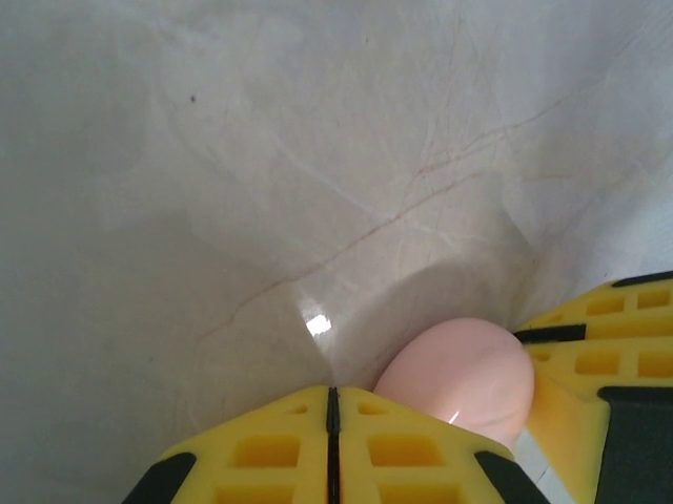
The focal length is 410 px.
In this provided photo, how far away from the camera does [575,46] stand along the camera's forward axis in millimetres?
106

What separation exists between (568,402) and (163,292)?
0.092 metres

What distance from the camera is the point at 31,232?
0.177 ft

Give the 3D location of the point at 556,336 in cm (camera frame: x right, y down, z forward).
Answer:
(6.6, 2.4, 12.0)

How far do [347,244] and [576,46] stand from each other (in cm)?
8.3

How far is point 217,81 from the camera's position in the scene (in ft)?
0.200

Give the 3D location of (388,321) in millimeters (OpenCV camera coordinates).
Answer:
(14, 16, 97)

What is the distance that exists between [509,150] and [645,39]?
66mm

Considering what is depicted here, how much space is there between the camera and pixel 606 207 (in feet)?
0.467

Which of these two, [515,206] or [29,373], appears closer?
[29,373]

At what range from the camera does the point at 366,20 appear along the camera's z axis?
0.071 m

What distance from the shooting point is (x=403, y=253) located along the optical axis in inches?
3.67

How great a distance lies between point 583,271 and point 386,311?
0.093 metres

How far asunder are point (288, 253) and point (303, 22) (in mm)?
39

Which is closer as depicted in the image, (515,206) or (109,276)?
(109,276)

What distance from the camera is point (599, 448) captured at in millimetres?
90

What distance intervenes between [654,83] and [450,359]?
0.396ft

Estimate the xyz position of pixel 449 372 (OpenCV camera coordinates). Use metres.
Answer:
(0.026, 0.026, 0.090)

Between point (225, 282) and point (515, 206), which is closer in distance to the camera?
point (225, 282)

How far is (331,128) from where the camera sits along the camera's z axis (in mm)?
74

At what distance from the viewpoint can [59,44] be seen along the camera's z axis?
50 mm
